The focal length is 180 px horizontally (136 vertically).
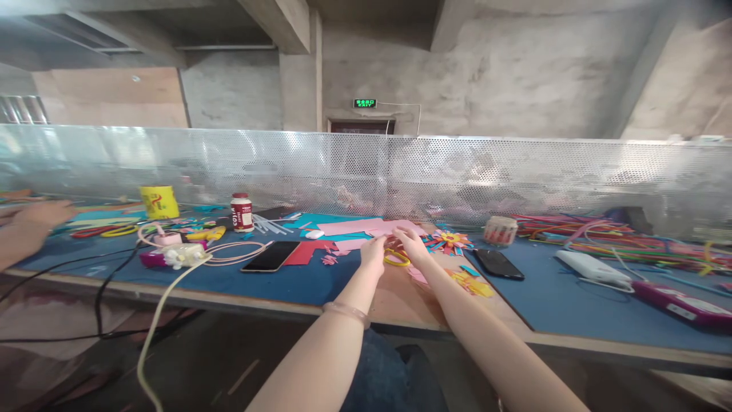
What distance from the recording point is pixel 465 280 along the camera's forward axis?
15.23 inches

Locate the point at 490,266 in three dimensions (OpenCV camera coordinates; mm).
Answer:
(310, 207, 458)

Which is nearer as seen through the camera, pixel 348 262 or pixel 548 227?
pixel 348 262

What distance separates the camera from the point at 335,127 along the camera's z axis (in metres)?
2.713

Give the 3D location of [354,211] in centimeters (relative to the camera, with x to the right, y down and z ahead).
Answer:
(-7.2, 4.0, 89.8)

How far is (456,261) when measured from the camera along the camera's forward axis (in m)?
0.481

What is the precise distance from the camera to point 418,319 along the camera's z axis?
280 millimetres

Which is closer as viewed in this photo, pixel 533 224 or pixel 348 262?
pixel 348 262

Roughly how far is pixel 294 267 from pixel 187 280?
19.3 cm

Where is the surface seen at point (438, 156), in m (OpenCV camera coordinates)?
(0.290, -0.274, 0.755)

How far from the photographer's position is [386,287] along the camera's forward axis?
0.349 meters

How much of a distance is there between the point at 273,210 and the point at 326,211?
27.3 cm

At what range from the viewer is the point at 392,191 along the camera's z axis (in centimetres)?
82.5

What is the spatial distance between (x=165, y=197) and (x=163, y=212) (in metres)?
0.082

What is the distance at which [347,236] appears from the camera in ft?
2.006

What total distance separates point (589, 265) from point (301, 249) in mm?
718

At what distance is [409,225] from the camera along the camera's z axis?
735mm

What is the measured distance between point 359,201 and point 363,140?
363 millimetres

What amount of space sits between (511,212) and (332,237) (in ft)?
2.627

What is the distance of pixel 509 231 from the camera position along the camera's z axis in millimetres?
585
